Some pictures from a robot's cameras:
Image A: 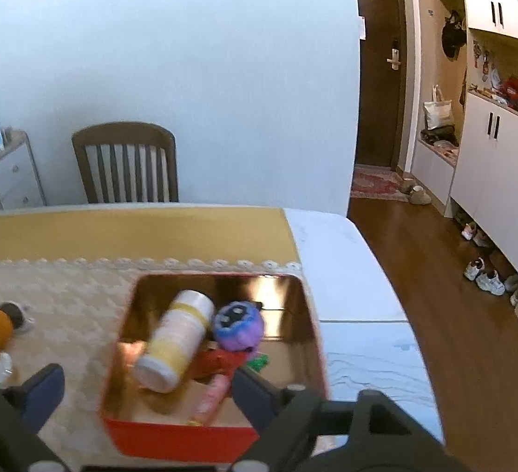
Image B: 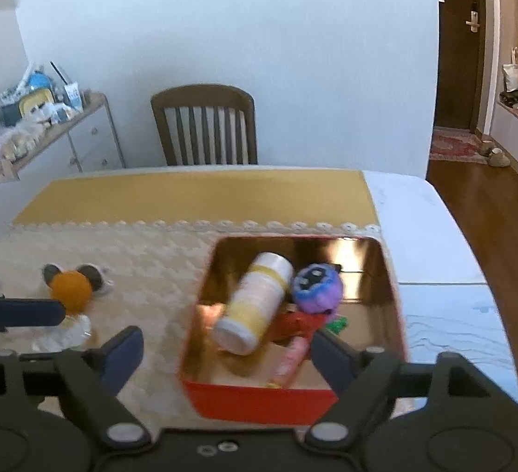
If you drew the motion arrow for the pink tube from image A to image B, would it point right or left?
right

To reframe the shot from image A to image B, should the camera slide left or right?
left

